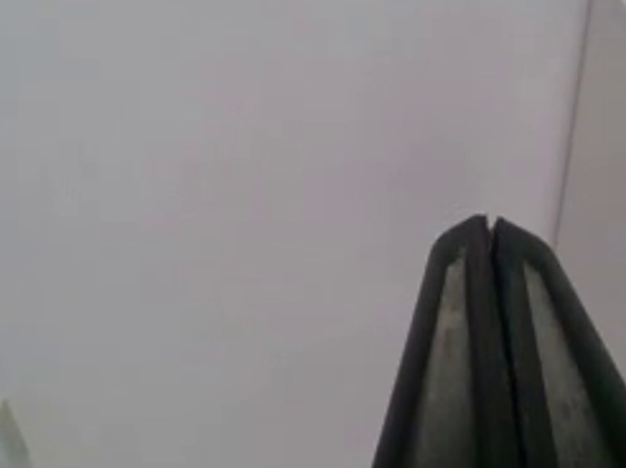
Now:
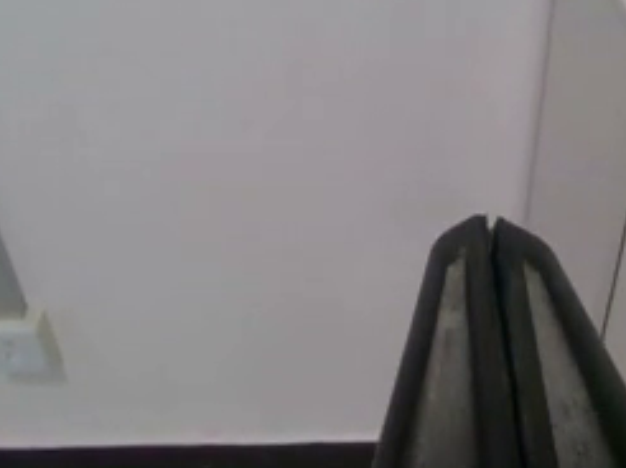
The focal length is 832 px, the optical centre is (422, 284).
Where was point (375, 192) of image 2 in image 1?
[374, 275]
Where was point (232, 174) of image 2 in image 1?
[211, 257]
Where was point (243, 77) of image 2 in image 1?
[220, 153]
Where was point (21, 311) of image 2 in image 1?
out of view
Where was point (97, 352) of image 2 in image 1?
[64, 443]
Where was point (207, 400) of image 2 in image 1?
out of view
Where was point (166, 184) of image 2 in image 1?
[135, 268]
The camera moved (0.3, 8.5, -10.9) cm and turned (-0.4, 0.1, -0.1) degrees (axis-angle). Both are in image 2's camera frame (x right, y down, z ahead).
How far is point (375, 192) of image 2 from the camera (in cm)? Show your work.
Match in image 1: (374, 275)
Lens distortion: small
With the camera's turn undone = (374, 275) rotated by (0.4, -0.1, 0.1) degrees = (373, 269)
Shift in y = 269 - 192 = 77 px
Pixels from centre = 269 - 284 = -15 px
Depth = (focal length * move down - pixels from centre * move ahead) / shift = (832 * 8.5 - (-15) * (-10.9)) / 77 = (7072 - 163.5) / 77 = 6908.5 / 77 = 89.7 cm
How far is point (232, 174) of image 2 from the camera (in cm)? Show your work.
Match in image 1: (211, 257)
Lens distortion: small
With the camera's turn undone = (211, 257) rotated by (0.4, -0.1, 0.1) degrees = (209, 251)
Shift in y = 251 - 174 = 77 px
Pixels from centre = 251 - 284 = -33 px
Depth = (focal length * move down - pixels from centre * move ahead) / shift = (832 * 8.5 - (-33) * (-10.9)) / 77 = (7072 - 359.7) / 77 = 6712.3 / 77 = 87.2 cm
